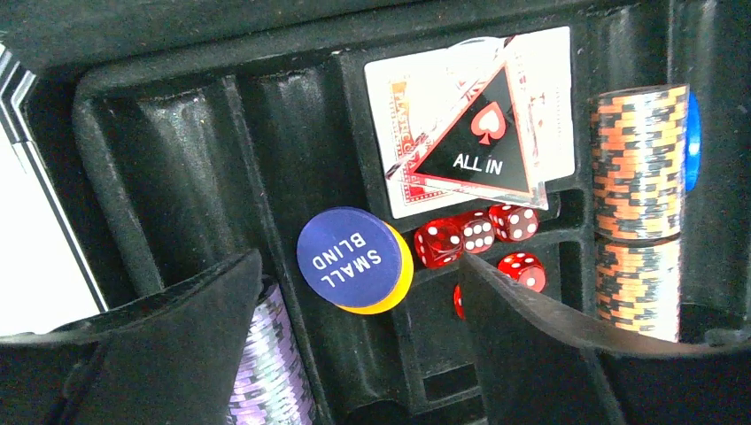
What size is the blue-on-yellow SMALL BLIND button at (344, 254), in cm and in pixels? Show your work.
Actual span ≈ 5.4 cm
Edge pixels: (303, 228), (406, 293)
Apparent span = √((406 − 303)² + (293 − 228)²) = 122 px
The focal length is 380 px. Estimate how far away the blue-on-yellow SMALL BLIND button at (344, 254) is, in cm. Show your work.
Depth = focal length × actual span ÷ apparent span = 380 × 5.4 ÷ 122 = 16.8 cm
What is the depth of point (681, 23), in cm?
18.5
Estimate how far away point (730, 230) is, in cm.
21.0
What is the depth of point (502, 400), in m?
0.10
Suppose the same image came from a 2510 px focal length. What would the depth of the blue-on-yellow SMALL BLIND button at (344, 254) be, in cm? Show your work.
Depth = focal length × actual span ÷ apparent span = 2510 × 5.4 ÷ 122 = 111.1 cm
